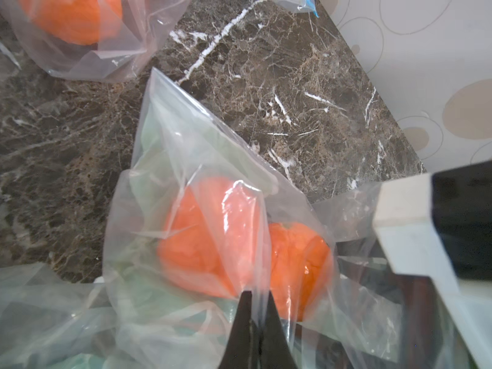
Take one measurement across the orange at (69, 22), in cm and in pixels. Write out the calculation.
True size ≈ 5.9 cm
Edge pixels: (32, 22), (121, 22)
Size in the image = 121 − 32 = 89 px
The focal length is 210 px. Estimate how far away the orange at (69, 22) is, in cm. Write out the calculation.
Distance from the camera = focal length × true size ÷ size in the image = 210 × 5.9 ÷ 89 = 13.9 cm
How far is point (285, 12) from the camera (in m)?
0.31
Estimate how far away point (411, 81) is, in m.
0.41
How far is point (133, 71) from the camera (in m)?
0.17
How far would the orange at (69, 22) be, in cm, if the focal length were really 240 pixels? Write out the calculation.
Distance from the camera = focal length × true size ÷ size in the image = 240 × 5.9 ÷ 89 = 15.9 cm
